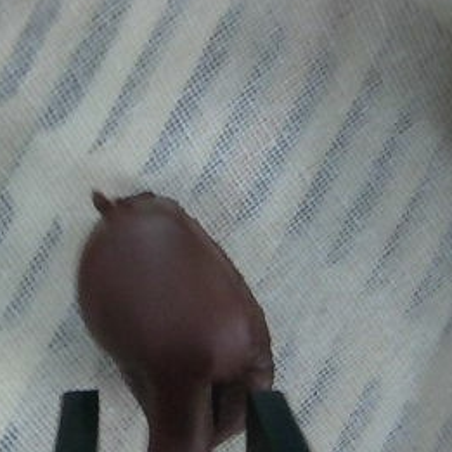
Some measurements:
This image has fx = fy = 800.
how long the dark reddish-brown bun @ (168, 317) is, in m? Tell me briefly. The estimated length of the dark reddish-brown bun @ (168, 317) is 0.060 m.
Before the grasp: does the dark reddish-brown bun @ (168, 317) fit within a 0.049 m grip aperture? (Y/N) Y
